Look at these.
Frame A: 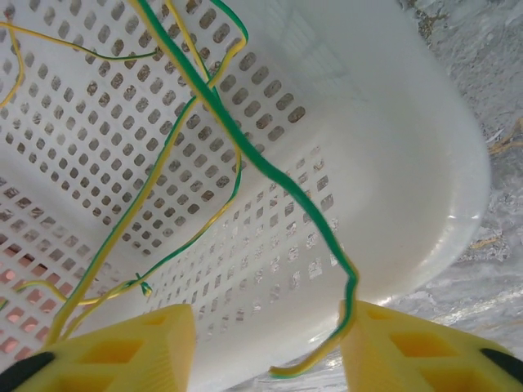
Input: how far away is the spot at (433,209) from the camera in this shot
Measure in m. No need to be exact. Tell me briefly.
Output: Roughly 0.09 m from the viewpoint.
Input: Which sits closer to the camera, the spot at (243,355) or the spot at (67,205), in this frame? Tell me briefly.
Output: Looks like the spot at (243,355).
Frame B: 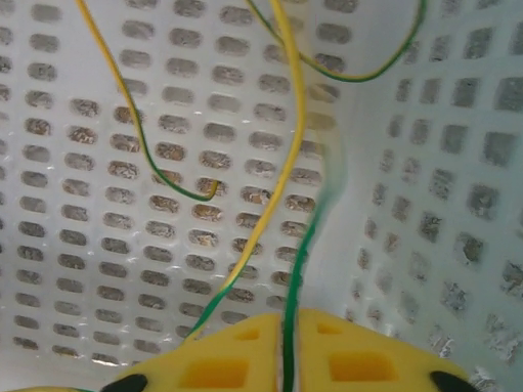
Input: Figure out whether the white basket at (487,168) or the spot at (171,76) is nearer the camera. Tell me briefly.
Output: the white basket at (487,168)
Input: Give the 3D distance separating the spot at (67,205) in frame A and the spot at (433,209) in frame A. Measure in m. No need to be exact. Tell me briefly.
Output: I get 0.24 m.
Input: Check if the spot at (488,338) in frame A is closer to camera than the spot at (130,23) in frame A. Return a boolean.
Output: false
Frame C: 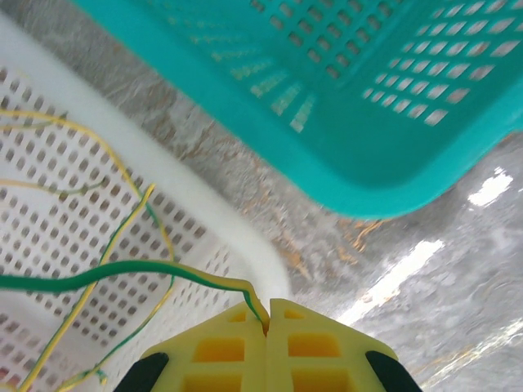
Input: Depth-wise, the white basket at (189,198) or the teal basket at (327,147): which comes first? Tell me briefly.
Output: It looks like the teal basket is nearer.
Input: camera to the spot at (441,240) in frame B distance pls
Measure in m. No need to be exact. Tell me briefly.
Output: Its depth is about 0.09 m.
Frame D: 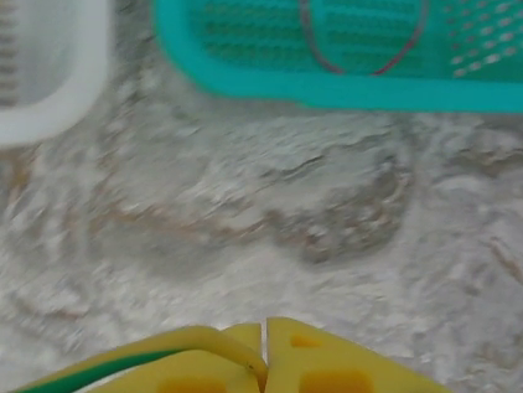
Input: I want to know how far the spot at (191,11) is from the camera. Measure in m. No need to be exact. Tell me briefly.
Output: That's 0.31 m.
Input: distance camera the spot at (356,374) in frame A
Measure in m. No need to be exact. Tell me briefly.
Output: 0.08 m from the camera.
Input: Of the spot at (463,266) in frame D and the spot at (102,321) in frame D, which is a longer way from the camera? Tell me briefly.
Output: It's the spot at (463,266) in frame D.
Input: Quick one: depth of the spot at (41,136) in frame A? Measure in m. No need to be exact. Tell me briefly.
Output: Roughly 0.21 m.
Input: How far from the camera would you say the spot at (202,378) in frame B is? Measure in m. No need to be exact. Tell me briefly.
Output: 0.07 m, roughly.
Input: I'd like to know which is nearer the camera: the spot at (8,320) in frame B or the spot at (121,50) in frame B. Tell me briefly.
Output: It's the spot at (121,50) in frame B.
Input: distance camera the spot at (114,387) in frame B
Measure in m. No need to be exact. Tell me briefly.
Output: Estimated at 0.06 m.
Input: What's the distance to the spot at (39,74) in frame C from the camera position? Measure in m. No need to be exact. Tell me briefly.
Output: The spot at (39,74) in frame C sits about 0.21 m away.
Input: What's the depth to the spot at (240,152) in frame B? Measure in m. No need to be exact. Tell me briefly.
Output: The depth is 0.14 m.
